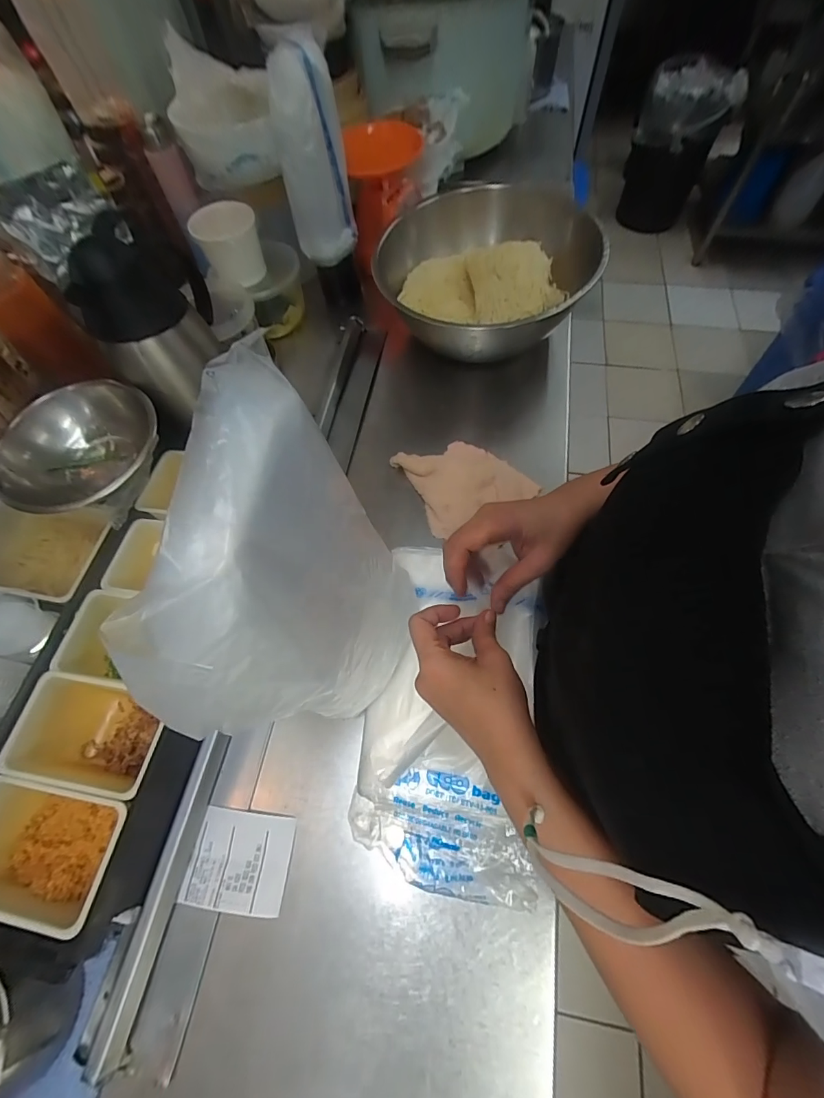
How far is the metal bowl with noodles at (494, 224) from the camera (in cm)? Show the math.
Endpoints: (372, 263), (607, 263)
Physical size ≈ 35.5 cm
Size in the image = 607 - 372 = 235 px
Focal length ≈ 410 px
Distance = focal length · physical size / size in the image = 410 · 35.5 / 235 = 61.9 cm
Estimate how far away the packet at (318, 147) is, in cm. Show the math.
Endpoints: (286, 27), (330, 266)
Physical size ≈ 34.3 cm
Size in the image = √((330 - 286)² + (266 - 27)²) = 243 px
Distance = focal length · physical size / size in the image = 410 · 34.3 / 243 = 57.9 cm
